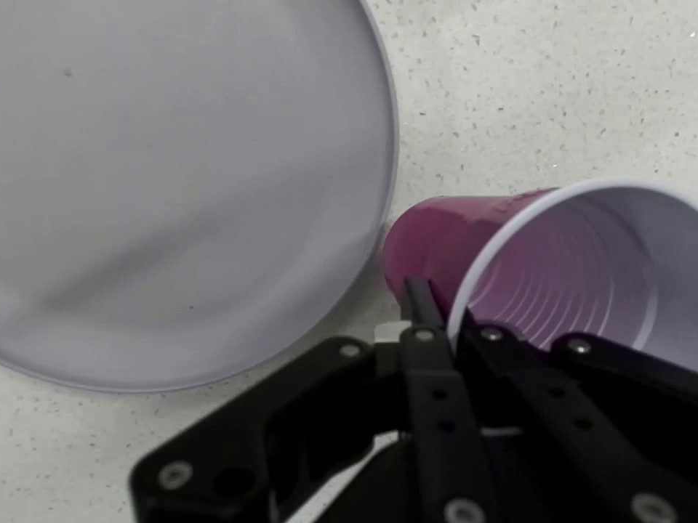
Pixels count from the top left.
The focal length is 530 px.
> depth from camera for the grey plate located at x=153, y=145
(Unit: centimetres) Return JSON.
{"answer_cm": 26.0}
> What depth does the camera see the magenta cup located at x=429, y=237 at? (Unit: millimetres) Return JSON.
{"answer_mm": 192}
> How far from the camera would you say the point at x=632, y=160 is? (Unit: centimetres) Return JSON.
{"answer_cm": 31.0}
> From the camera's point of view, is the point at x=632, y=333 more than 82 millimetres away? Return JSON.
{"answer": true}
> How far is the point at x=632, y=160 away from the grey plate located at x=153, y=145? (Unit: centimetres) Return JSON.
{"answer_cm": 26.3}
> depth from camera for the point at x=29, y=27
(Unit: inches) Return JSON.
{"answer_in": 9.2}
